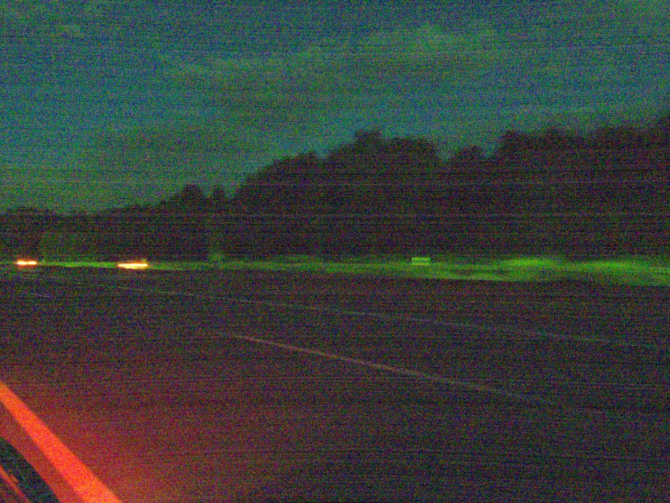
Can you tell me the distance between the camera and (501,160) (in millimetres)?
57887

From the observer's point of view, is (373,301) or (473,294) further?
(373,301)

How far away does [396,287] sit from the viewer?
37.2ft

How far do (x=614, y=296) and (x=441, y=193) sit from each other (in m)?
54.2

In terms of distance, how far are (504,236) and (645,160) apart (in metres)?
14.3

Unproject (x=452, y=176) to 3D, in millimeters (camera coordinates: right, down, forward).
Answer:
(17790, -11034, 62643)

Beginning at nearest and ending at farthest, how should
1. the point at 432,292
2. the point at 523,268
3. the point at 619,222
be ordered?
the point at 432,292
the point at 523,268
the point at 619,222

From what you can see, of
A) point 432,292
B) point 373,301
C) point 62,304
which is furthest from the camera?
point 62,304

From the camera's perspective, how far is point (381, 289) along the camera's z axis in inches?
461

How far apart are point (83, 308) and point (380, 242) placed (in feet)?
217

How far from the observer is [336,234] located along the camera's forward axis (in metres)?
70.3

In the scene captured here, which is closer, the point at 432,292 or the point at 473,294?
the point at 473,294

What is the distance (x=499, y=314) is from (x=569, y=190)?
24.2m

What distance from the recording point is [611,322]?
7776 mm

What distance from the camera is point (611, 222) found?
37.2m

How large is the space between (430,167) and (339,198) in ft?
61.7

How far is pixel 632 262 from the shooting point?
86.3 feet

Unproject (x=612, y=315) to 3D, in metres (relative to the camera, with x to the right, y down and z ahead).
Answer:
(5.27, 1.18, 7.82)

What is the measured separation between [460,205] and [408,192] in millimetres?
7951

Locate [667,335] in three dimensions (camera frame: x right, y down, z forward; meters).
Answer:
(5.70, 1.41, 7.06)

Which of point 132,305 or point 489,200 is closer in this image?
point 132,305

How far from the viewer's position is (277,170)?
7880cm

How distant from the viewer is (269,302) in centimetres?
1331
